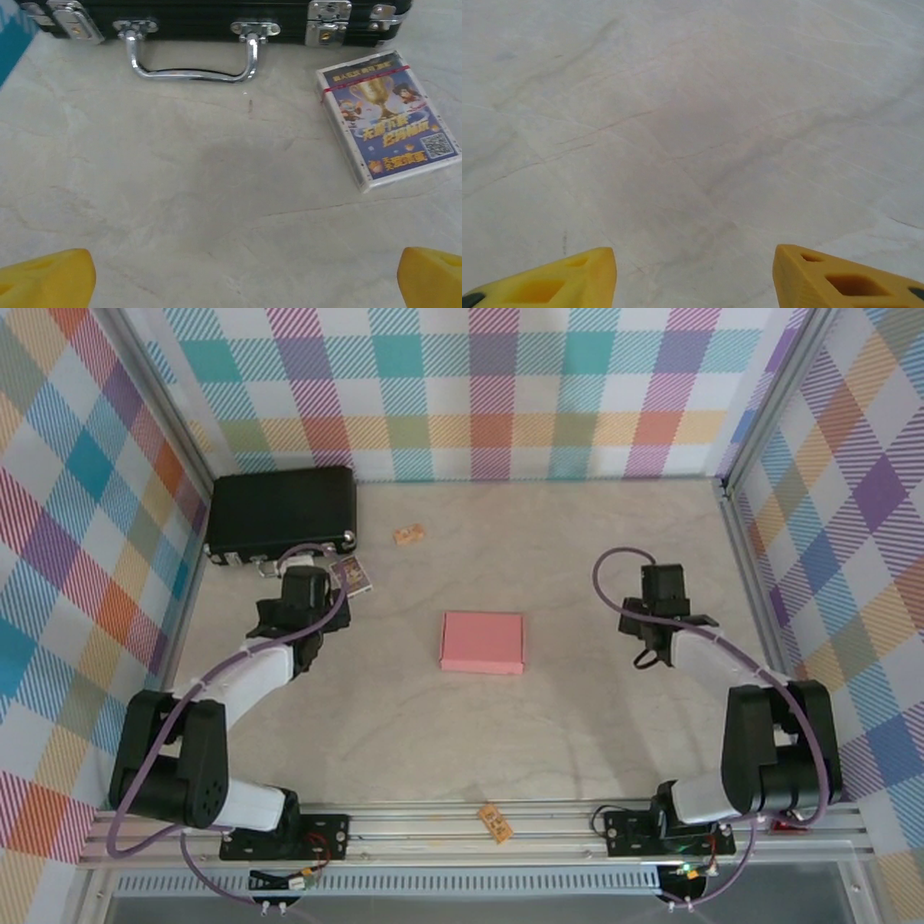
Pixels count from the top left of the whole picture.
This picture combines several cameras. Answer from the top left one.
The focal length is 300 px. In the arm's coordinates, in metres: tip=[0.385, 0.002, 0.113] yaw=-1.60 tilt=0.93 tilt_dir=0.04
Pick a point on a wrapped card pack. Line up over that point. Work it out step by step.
Wrapped card pack: pixel (387, 123)
Going straight down, the gripper lands at: (258, 284)
Offset right in the picture ≈ 0.084 m
Offset up in the picture ≈ 0.091 m
Picture right, in the arm's axes = (cos(yaw), sin(yaw)) = (cos(-1.60), sin(-1.60)) = (-0.029, -1.000)
Picture up, in the arm's axes = (-sin(yaw), cos(yaw)) = (1.000, -0.029)
Move = offset right × picture right + offset up × picture up = 0.084 × (-0.029, -1.000) + 0.091 × (1.000, -0.029) = (0.089, -0.087) m
New position = tip + move = (0.385, 0.002) + (0.089, -0.087) = (0.474, -0.085) m
Distance to move = √(0.089² + (-0.087)²) = 0.124 m
Already lined up (within 0.02 m)? 0.124 ≥ 0.02, so no
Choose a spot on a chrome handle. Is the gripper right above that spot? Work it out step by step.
Chrome handle: pixel (252, 56)
Going straight down, the gripper lands at: (258, 284)
Offset right in the picture ≈ 0.001 m
Offset up in the picture ≈ 0.153 m
Picture right, in the arm's axes = (cos(yaw), sin(yaw)) = (cos(-1.60), sin(-1.60)) = (-0.029, -1.000)
Picture up, in the arm's axes = (-sin(yaw), cos(yaw)) = (1.000, -0.029)
Move = offset right × picture right + offset up × picture up = 0.001 × (-0.029, -1.000) + 0.153 × (1.000, -0.029) = (0.153, -0.005) m
New position = tip + move = (0.385, 0.002) + (0.153, -0.005) = (0.538, -0.003) m
Distance to move = √(0.153² + (-0.005)²) = 0.153 m
Lined up (within 0.02 m)? 0.153 ≥ 0.02, so no
